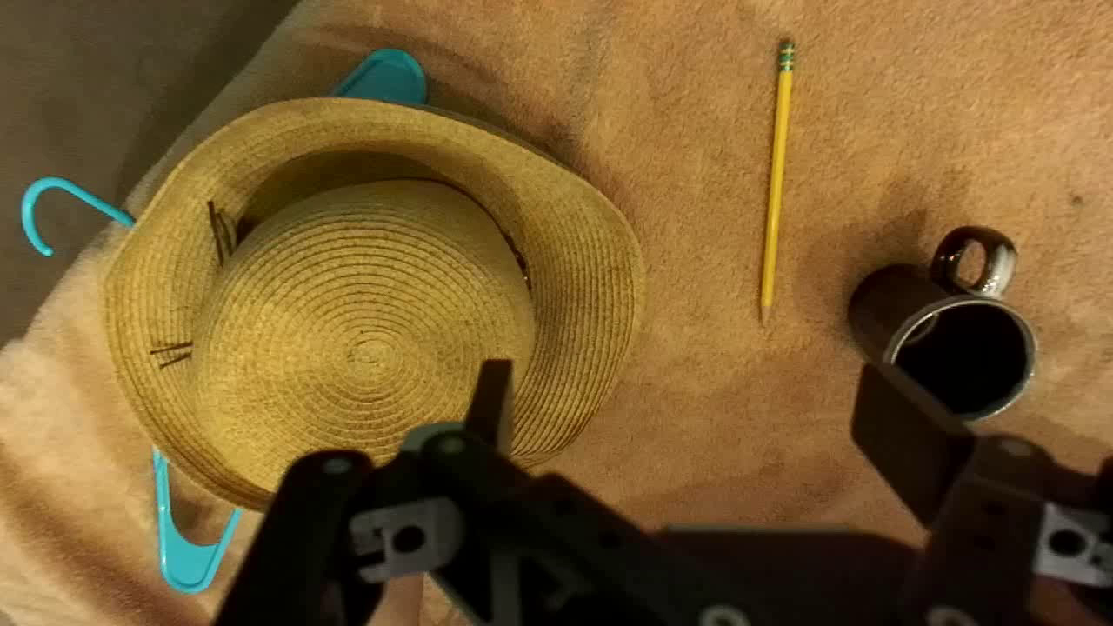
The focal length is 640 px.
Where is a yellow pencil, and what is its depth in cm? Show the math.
Pixel: (786, 46)
Edge pixels: (764, 324), (787, 42)
Span in pixels = sqrt((787 - 764)^2 + (324 - 42)^2) = 283 px
Real span: about 17.1 cm
Distance = focal length * real span / span in pixels = 640 * 17.1 / 283 = 38.7 cm
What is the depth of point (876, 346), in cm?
35.2
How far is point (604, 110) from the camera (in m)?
0.375
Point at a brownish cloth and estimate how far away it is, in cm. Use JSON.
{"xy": [952, 129], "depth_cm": 36.9}
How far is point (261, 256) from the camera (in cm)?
29.5
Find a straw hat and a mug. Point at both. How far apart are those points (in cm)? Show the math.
Straw hat: at (365, 249), depth: about 30.0 cm
Mug: at (925, 305), depth: about 32.9 cm
Offset across the image: about 28.1 cm
Depth offset = 32.9 - 30.0 = 2.9 cm
Total distance = sqrt(offset across the image^2 + depth offset^2) = sqrt(28.1^2 + 2.9^2) = 28.2 cm
